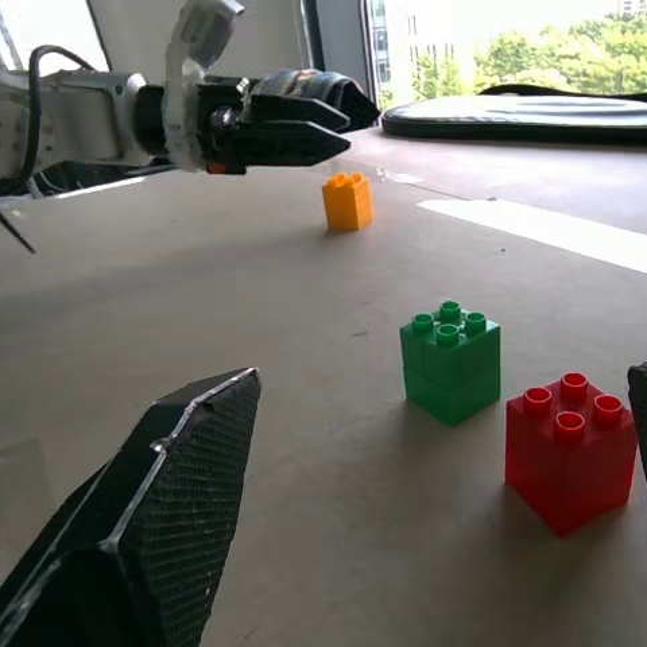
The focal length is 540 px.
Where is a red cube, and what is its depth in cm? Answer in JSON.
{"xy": [572, 432], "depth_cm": 15.7}
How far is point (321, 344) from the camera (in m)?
0.293
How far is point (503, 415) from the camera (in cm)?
22.8
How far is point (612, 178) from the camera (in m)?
0.507
